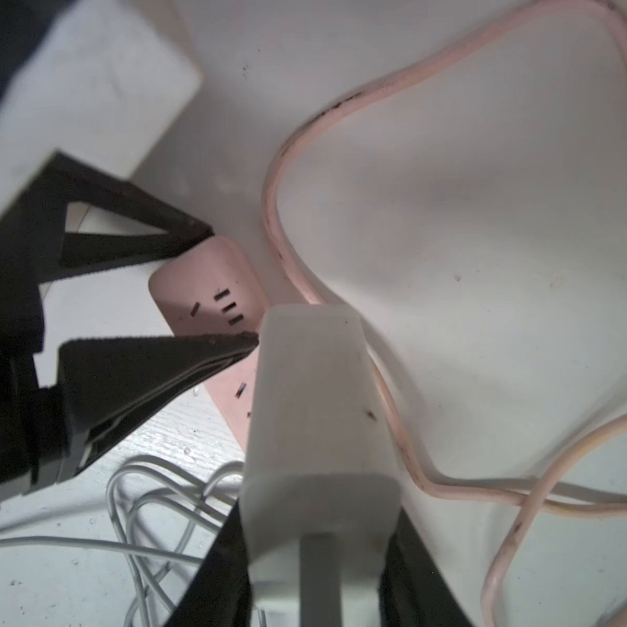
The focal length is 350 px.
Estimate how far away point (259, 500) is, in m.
0.067
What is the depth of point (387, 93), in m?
0.176
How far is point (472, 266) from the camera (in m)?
0.192
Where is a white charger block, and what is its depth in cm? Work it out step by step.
Pixel: (320, 484)
Opposite edges: (247, 452), (399, 471)
Size in the image = √((399 − 247)² + (471 − 452)²) = 153 px
True size ≈ 3.0 cm
Distance from the camera = focal length × true size / size in the image = 350 × 3.0 / 153 = 6.9 cm
